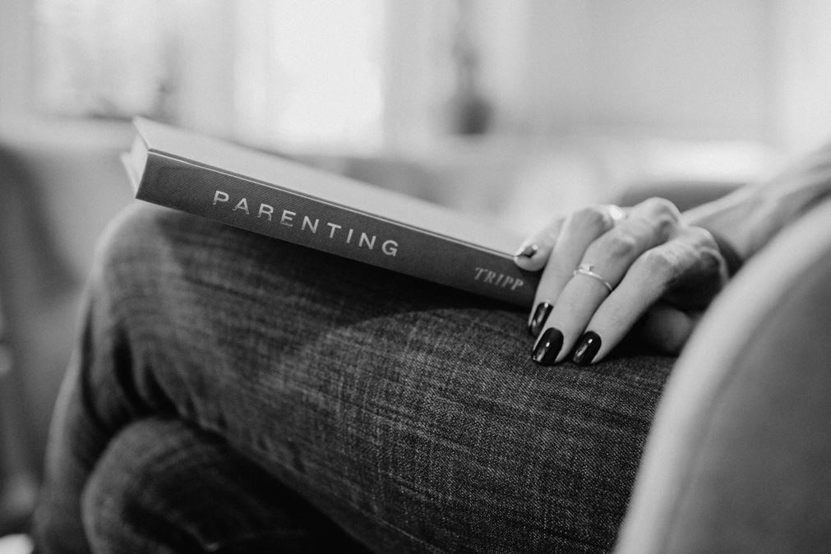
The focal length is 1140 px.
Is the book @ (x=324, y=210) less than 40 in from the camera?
Yes
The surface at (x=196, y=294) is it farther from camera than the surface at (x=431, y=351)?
Yes
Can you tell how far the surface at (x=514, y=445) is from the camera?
19.4 in
